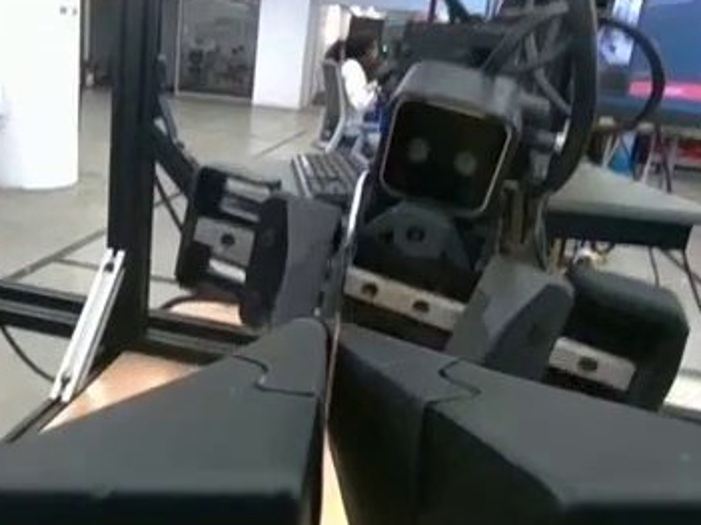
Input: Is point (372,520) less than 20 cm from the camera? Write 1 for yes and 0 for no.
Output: 1
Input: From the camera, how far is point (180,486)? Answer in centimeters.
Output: That's 3.6 cm.
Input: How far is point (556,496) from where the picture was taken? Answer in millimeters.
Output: Looks like 43 mm.
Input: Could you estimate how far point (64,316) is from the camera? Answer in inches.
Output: 26.1 in from the camera.
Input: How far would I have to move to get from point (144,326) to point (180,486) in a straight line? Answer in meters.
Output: About 0.649 m, straight-line.
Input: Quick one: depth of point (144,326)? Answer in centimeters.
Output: Estimated at 65.1 cm.
